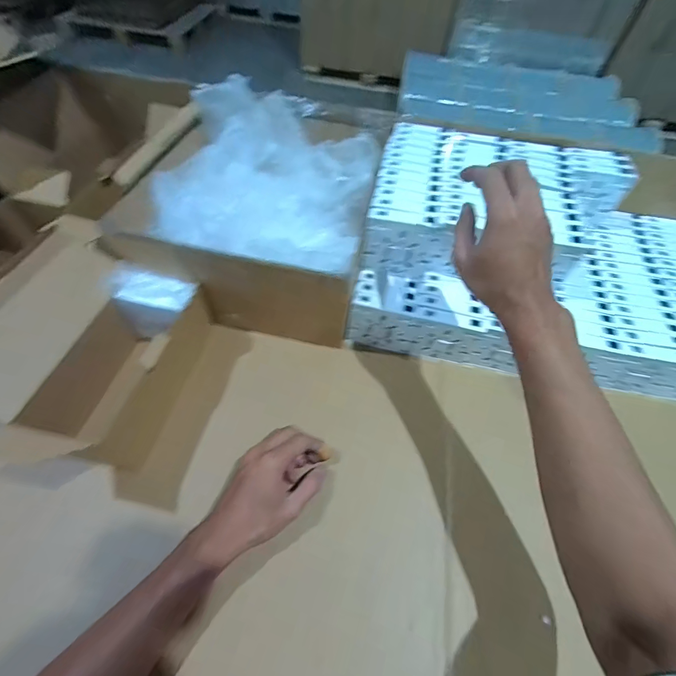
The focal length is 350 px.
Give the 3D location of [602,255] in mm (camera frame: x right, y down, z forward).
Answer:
(405, -127, 537)

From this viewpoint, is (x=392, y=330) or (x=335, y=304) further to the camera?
(x=392, y=330)

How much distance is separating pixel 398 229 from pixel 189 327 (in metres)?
0.316

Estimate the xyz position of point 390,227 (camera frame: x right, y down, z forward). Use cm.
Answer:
(6.4, -13.5, 42.9)

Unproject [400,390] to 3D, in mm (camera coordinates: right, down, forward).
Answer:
(89, 74, 495)

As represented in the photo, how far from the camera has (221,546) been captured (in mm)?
317

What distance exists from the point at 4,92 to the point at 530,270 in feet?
2.402

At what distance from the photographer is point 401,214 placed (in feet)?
1.400

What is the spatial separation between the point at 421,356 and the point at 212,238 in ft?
1.076

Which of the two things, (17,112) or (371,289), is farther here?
(17,112)

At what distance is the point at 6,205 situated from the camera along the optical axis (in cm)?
51.2

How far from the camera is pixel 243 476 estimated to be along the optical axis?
356 mm

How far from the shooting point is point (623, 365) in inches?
18.08

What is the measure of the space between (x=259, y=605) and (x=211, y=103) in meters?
0.650

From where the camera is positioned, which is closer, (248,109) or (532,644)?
(532,644)

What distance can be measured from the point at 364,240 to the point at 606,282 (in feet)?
1.170

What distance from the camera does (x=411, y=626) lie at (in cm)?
34.9

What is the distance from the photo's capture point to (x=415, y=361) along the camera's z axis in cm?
51.5

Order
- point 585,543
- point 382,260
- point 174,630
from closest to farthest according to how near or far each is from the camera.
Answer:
point 585,543 → point 174,630 → point 382,260

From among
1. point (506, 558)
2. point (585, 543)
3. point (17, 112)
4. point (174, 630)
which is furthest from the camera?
point (17, 112)

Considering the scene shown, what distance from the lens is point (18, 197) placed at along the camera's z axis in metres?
0.515

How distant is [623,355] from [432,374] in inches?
9.22

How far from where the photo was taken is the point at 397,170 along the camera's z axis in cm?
47.5
